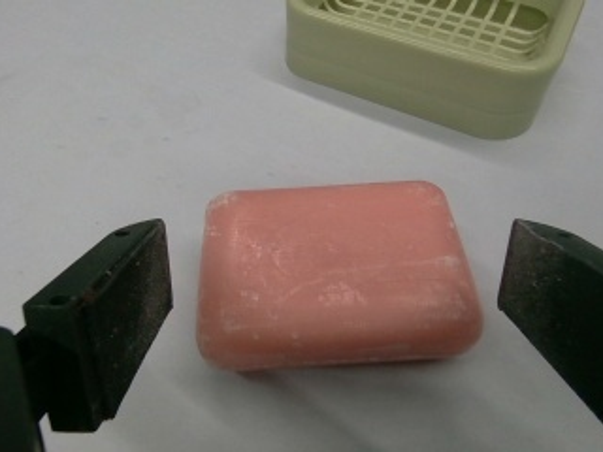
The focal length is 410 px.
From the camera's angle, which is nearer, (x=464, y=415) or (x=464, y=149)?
(x=464, y=415)

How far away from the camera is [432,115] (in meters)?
0.181

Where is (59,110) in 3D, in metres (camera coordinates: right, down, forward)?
(-0.118, -0.057, 0.198)

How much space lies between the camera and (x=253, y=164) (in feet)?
0.568

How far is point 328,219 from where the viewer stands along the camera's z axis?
12.1 cm

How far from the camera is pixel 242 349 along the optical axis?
106mm

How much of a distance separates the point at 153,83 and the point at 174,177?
0.067 m

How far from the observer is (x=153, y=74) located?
211 mm

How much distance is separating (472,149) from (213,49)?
14.4 centimetres

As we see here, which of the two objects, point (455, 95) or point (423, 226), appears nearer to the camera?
point (423, 226)

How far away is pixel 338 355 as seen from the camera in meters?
0.108

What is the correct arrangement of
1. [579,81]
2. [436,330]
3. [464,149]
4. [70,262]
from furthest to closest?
[579,81] → [464,149] → [70,262] → [436,330]

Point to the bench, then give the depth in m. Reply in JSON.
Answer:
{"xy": [44, 121], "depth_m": 0.194}

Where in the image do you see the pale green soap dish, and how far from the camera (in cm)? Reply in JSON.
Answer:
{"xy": [428, 72], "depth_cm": 16.8}

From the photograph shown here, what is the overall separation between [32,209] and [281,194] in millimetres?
109

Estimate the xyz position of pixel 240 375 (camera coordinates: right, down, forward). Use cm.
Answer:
(-1.9, 4.6, 12.5)

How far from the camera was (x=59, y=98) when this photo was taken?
203 mm

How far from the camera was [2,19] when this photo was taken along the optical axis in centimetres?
24.8

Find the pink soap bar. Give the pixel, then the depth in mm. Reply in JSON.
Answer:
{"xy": [334, 274], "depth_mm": 111}

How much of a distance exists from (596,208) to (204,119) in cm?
16.7
